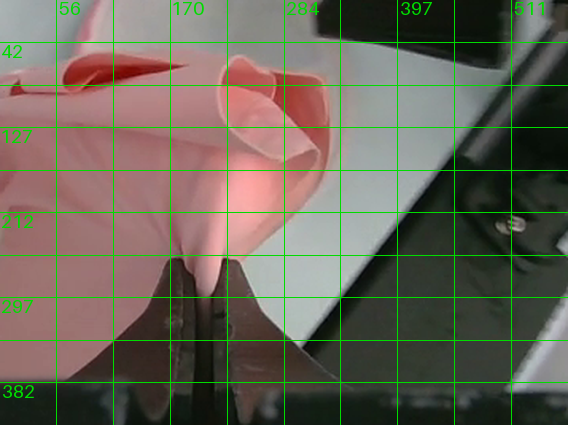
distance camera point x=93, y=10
31.4 centimeters

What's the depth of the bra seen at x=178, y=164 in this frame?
13.6 centimeters

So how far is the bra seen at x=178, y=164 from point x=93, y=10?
21.5 centimeters

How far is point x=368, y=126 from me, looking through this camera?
39.5 centimeters

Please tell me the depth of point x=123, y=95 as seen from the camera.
13.9 centimeters

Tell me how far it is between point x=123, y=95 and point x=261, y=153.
3.6 centimeters

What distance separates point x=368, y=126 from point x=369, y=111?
0.9 centimeters

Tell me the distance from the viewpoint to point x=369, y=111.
39.7 centimeters

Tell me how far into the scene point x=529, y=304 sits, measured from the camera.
43.1 centimeters

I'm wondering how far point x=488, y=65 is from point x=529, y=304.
25.6 centimeters

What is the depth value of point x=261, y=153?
13.1 centimeters

